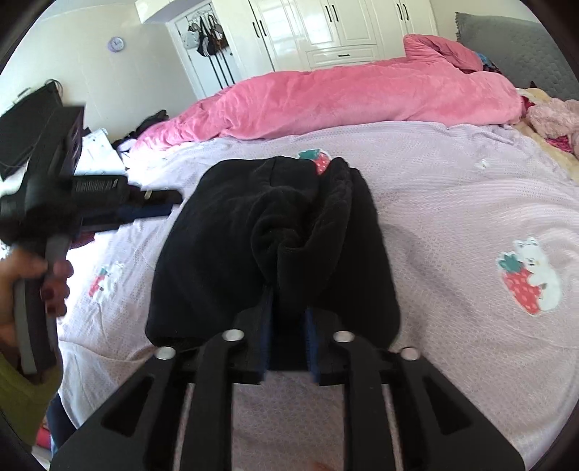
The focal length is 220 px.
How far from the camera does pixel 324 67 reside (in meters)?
1.912

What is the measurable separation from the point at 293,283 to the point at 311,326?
29 millimetres

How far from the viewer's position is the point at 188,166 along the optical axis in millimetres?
476

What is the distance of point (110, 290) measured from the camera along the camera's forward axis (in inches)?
10.51

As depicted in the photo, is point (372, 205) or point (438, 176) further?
point (438, 176)

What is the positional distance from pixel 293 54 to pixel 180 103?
1.706 metres

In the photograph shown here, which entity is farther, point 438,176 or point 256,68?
point 256,68

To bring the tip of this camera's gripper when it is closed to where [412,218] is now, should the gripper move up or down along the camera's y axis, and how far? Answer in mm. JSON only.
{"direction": "up", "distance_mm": 58}

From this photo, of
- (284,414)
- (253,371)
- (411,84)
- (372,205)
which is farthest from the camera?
(411,84)

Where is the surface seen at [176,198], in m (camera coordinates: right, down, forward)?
(-0.103, -0.037, 0.185)

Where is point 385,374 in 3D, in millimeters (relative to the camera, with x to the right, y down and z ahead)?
(35, 48, 62)

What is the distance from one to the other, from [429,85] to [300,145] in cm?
29.9

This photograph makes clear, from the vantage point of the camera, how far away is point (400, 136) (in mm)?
317

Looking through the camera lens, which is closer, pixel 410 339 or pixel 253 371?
pixel 253 371

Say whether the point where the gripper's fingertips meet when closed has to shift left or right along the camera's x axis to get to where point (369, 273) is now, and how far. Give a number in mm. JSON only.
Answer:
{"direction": "right", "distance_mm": 59}

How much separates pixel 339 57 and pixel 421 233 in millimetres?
2578

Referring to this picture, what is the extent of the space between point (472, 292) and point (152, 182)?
0.647m

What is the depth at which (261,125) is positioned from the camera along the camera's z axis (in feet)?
1.451

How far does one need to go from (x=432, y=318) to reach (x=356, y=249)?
0.083 m

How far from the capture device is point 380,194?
0.243 metres

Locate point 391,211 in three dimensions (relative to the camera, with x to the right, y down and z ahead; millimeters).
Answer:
(113, -30, 222)

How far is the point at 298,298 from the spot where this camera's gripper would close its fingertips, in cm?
2.1

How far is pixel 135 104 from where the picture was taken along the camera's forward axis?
1719 millimetres

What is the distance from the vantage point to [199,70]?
244.9 cm

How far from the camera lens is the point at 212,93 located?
275.7 cm

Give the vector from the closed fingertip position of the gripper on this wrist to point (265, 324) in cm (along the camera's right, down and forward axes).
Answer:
(-1.0, -0.1, -4.3)

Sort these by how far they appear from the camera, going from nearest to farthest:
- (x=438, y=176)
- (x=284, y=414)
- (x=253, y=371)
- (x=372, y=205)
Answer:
(x=253, y=371) → (x=284, y=414) → (x=372, y=205) → (x=438, y=176)
